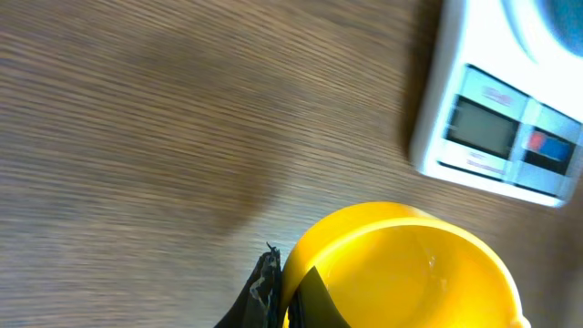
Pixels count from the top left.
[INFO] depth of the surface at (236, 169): 12.9 centimetres.
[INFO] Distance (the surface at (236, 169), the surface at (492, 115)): 15.0 centimetres.
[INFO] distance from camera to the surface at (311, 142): 14.4 centimetres.
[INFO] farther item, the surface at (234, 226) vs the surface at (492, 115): The surface at (492, 115).
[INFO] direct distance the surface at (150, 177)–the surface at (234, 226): 4.0 centimetres.
